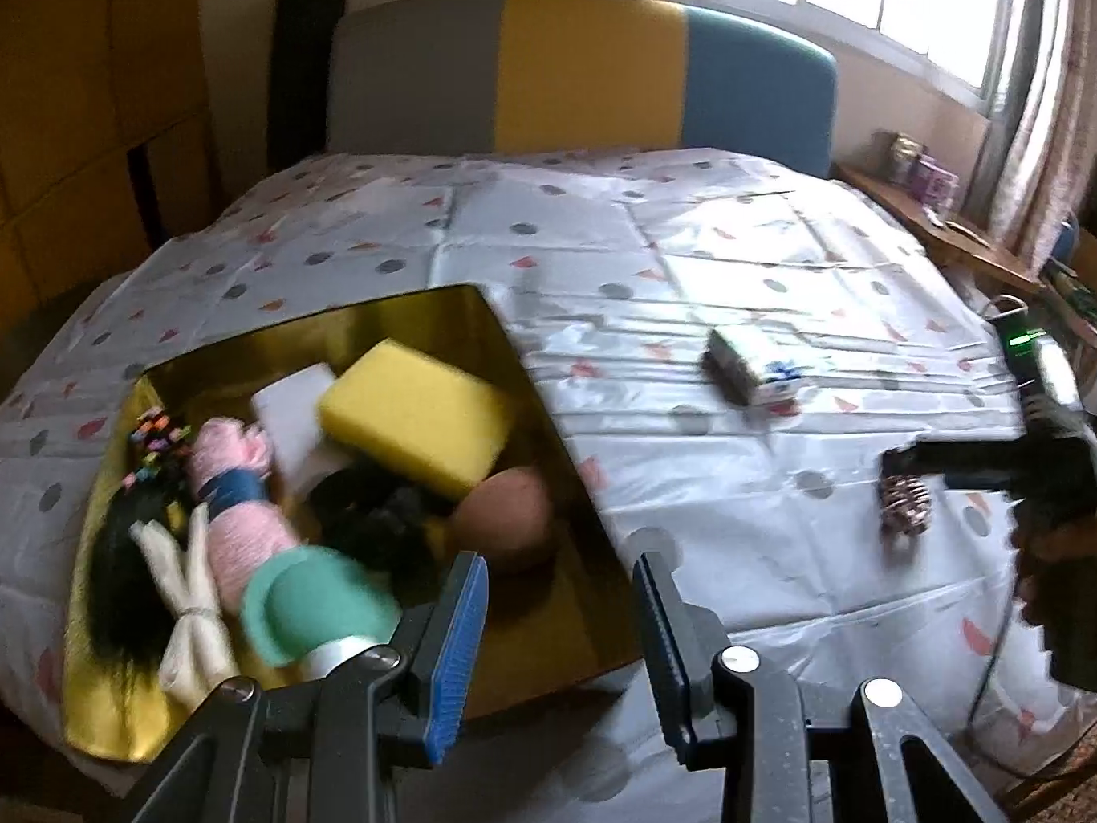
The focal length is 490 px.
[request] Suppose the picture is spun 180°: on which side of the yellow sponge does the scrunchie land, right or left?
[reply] left
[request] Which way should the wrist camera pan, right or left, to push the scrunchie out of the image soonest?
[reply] left
